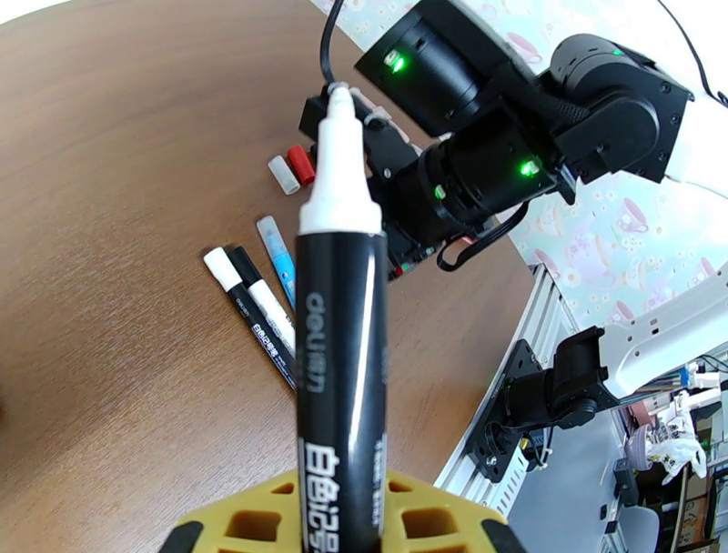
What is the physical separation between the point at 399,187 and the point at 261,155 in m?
0.168

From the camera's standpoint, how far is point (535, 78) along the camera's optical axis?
0.152 metres

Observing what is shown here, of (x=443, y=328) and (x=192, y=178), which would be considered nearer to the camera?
(x=192, y=178)

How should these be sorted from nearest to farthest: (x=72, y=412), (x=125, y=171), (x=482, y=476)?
(x=72, y=412) → (x=125, y=171) → (x=482, y=476)

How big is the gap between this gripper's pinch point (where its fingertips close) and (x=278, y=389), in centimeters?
19.1

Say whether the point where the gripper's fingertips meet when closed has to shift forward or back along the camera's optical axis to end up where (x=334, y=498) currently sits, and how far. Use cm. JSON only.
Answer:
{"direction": "back", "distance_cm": 3.9}

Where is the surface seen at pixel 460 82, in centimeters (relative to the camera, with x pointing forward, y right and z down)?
(15.6, 5.4, -9.8)

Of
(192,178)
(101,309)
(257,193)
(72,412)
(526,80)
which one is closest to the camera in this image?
(526,80)

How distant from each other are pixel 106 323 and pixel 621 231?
68.6cm

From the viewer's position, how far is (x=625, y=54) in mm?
115

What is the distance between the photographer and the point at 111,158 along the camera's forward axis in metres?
0.255

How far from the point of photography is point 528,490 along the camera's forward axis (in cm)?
38.3

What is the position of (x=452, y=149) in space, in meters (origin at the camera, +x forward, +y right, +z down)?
(0.200, 0.060, -0.078)

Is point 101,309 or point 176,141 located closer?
point 101,309

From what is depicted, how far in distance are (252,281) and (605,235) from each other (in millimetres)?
564

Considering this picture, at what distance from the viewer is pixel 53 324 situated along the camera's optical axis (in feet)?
0.636

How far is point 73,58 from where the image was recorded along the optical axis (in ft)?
0.832

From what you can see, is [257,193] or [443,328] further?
[443,328]

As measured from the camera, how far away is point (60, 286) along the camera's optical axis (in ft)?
0.671

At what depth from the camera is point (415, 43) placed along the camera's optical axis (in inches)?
5.80

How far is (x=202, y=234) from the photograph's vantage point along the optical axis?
28.2 centimetres

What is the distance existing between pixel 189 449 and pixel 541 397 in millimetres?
340

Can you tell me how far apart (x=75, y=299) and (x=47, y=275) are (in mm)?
29

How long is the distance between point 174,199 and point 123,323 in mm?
109

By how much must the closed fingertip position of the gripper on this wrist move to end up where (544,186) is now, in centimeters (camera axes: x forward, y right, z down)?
(8.3, 10.1, -10.1)

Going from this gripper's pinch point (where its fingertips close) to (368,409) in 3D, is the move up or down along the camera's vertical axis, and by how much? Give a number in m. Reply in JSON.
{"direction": "up", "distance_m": 0.031}

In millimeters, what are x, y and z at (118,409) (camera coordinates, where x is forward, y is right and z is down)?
(202, -144, 77)
